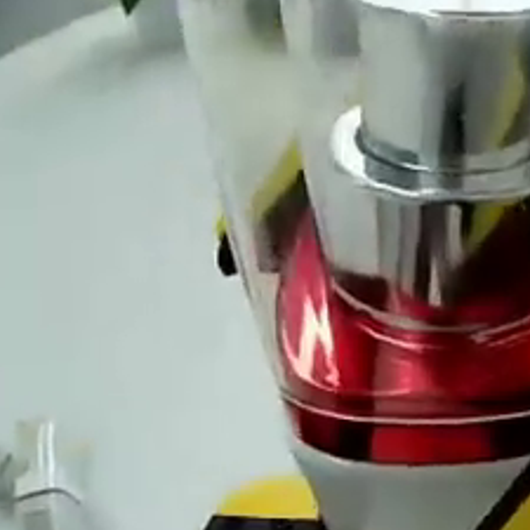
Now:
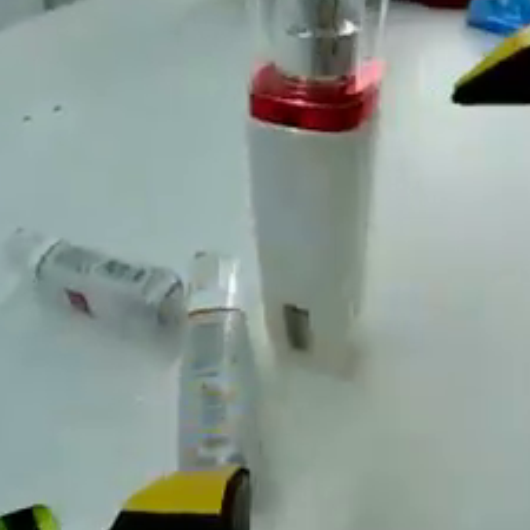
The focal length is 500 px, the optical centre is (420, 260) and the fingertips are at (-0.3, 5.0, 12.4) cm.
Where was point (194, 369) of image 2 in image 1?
out of view
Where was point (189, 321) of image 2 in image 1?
[19, 508]
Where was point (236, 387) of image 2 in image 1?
out of view
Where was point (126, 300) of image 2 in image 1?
out of view
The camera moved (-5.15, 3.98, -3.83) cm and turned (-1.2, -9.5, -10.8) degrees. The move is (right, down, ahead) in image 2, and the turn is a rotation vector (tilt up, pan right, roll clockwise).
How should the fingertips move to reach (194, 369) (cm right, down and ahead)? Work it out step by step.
In image 1: out of view, so can't triangulate
Estimated depth ≈ 17.7 cm
Right of the camera ≈ -8.8 cm
Down from the camera ≈ 4.2 cm
From the fingertips = (right, down, depth) − fingertips = (-8.8, 4.2, 17.7) − (-0.3, 5.0, 12.4) = (-8.5, -0.8, 5.3) cm
Is that point where the fingertips would close? no
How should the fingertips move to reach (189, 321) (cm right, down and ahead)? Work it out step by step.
In image 1: (19, 508)
Lens distortion: too large to triangulate
Estimated depth ≈ 19.6 cm
Right of the camera ≈ -9.9 cm
Down from the camera ≈ 2.6 cm
From the fingertips = (right, down, depth) − fingertips = (-9.9, 2.6, 19.6) − (-0.3, 5.0, 12.4) = (-9.6, -2.4, 7.2) cm
Is that point where the fingertips would close? no
